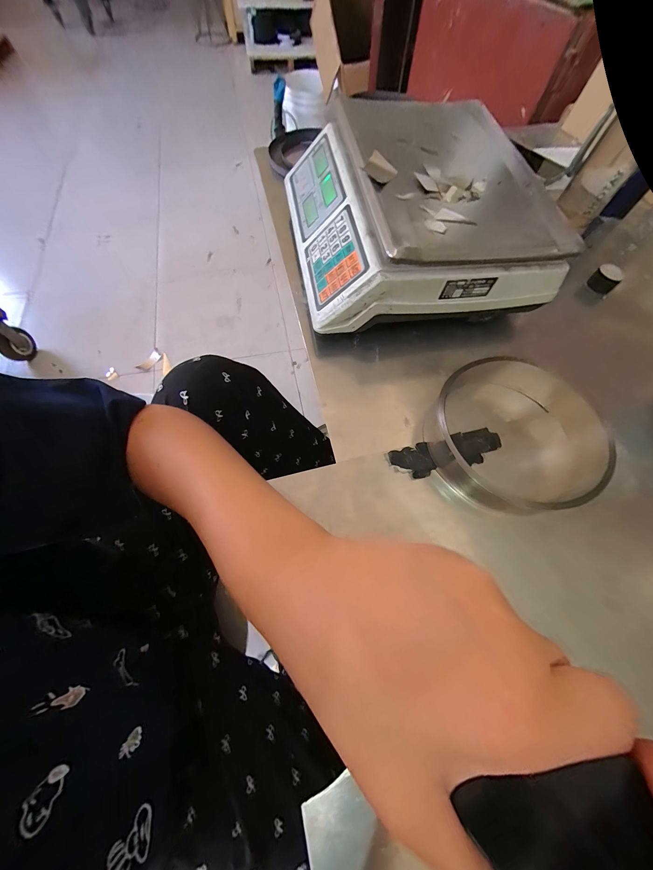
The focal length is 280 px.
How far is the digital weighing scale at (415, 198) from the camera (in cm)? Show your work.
Endpoints: (293, 241), (583, 241)
True span ≈ 39.9 cm
Span in pixels = 583 - 293 = 290 px
Depth = focal length * true span / span in pixels = 280 * 39.9 / 290 = 38.5 cm
